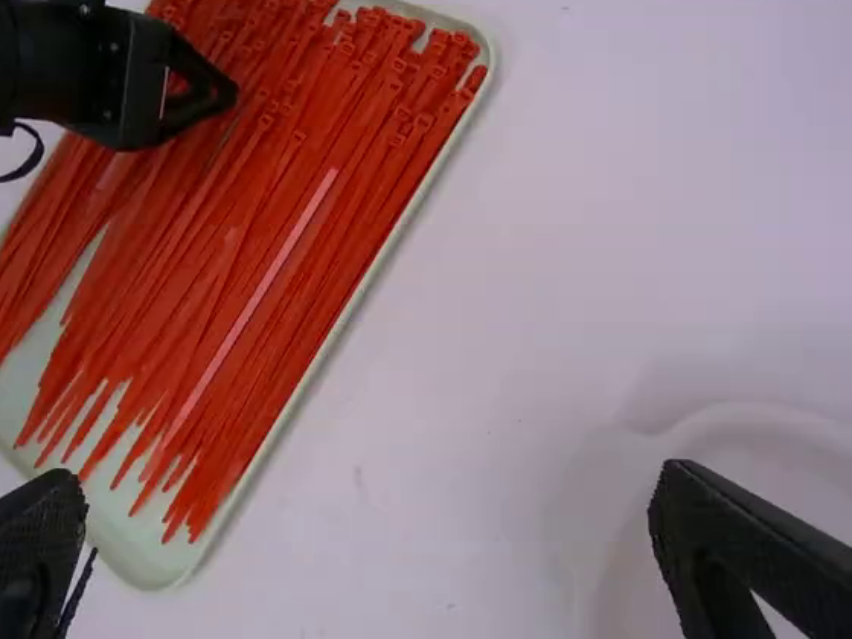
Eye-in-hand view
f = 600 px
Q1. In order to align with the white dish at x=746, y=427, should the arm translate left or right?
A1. right

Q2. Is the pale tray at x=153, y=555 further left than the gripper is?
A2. yes

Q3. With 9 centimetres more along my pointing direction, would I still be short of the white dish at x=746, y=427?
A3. yes

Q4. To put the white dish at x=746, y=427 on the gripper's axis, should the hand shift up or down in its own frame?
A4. down

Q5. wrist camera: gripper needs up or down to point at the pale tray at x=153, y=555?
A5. down

